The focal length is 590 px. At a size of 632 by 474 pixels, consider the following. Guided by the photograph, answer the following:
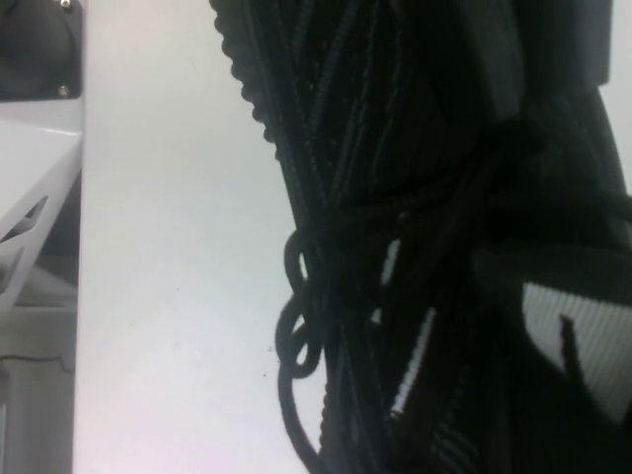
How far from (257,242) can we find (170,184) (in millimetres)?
75

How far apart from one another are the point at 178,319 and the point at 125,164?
117 mm

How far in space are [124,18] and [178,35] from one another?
4.2 cm

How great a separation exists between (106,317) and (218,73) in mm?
194

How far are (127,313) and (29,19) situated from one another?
7.50 inches

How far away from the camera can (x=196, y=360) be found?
0.389 m

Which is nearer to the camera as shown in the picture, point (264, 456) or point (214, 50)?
point (264, 456)

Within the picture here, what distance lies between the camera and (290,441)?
37.3 centimetres

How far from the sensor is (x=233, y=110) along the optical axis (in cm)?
43.6

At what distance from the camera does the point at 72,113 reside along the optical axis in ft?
1.366

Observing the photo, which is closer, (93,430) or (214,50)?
(93,430)

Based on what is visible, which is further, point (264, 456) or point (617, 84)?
point (617, 84)

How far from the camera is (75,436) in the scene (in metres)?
0.376

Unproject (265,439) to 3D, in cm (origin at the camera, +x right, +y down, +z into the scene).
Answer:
(-2.7, 12.4, 37.7)

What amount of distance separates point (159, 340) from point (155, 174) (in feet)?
0.383

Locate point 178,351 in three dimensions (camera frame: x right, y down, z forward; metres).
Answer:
(-0.085, 0.071, 0.391)

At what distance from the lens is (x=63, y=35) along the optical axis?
390 mm

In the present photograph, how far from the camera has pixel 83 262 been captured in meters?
0.402

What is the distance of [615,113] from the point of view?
17.48 inches

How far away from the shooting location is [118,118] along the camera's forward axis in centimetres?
42.9

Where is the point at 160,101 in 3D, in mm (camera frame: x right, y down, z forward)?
(-107, -104, 434)
